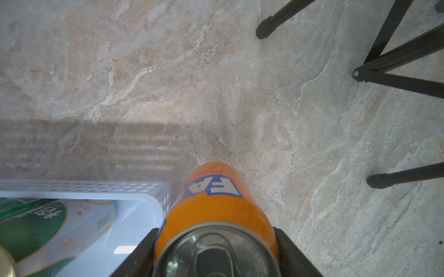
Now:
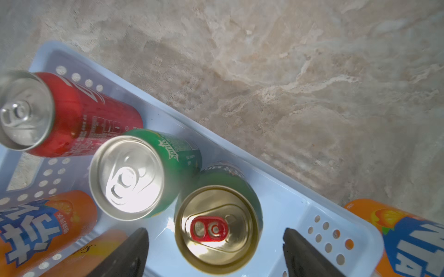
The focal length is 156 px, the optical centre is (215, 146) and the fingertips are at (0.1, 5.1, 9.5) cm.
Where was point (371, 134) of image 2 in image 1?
[187, 104]
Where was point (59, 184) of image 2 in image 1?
out of view
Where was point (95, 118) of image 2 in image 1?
out of view
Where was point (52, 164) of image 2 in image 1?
out of view
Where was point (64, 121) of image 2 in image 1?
out of view
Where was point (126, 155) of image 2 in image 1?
out of view
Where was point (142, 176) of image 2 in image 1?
out of view
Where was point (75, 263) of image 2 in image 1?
out of view
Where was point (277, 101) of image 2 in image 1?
[104, 117]
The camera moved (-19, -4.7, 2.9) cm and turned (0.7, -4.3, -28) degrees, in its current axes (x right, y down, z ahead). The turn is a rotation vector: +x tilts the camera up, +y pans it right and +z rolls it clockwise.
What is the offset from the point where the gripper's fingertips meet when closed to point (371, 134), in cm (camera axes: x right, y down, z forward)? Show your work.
Same point in image 1: (187, 104)
Lens distortion: small
Without the rotation = (187, 104) rotated by (-0.7, 4.3, 28) degrees = (221, 101)
Parallax in x = 221 − 371 = -150 px
Pixels from centre = 221 − 215 = 6 px
Depth = (focal length × move right − pixels from centre × move ahead) / parallax = (156 × (-19) − 6 × 2.9) / (-150) = (-2964 − 17.4) / (-150) = -2981.4 / (-150) = 19.9 cm
Right of the camera ≈ 20.1 cm
Down from the camera ≈ -1.5 cm
From the fingertips = (right, down, depth) − fingertips = (20.1, -1.5, 19.9) − (0.1, 5.1, 9.5) = (20.0, -6.6, 10.4) cm
Would closing now pinch that exact spot? no
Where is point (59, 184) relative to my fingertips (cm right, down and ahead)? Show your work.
Same point in image 1: out of view, so can't triangulate
Depth by eye ≈ 22.0 cm
Right of the camera ≈ -22.1 cm
Down from the camera ≈ 4.9 cm
From the fingertips = (right, down, depth) − fingertips = (-22.1, 4.9, 22.0) − (0.1, 5.1, 9.5) = (-22.2, -0.2, 12.5) cm
Would closing now pinch that exact spot? no
